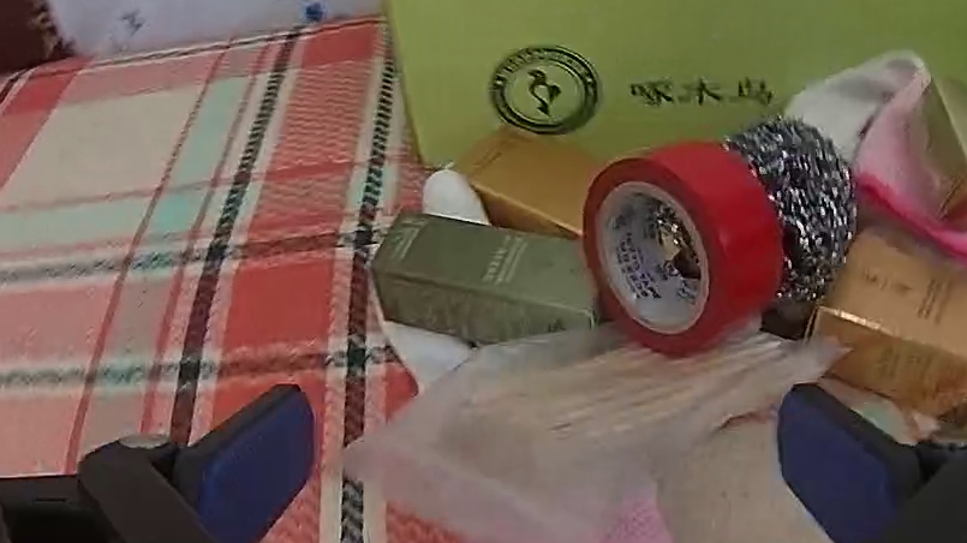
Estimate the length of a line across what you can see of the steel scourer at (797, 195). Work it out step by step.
Actual size ≈ 4.7 cm
Opposite edges: (776, 117), (825, 294)
Size in the image = √((825 - 776)² + (294 - 117)²) = 184 px
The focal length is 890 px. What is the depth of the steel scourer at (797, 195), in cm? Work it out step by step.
Depth = focal length × actual size / size in the image = 890 × 4.7 / 184 = 22.7 cm
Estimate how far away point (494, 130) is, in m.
0.29
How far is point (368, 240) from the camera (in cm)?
28.5
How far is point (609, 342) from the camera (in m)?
0.21
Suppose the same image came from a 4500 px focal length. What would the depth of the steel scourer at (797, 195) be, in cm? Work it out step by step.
Depth = focal length × actual size / size in the image = 4500 × 4.7 / 184 = 114.9 cm
